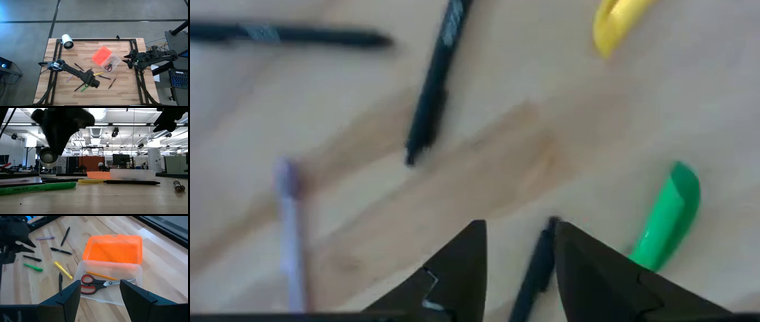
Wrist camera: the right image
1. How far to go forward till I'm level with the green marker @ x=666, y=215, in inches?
2.7
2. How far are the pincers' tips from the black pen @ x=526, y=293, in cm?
11.6
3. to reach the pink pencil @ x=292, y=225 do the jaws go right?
no
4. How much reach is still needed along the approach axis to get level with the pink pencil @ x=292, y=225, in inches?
4.7
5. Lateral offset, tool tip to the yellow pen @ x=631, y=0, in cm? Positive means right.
+5.6
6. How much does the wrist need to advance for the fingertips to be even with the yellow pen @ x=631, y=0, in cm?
8.6
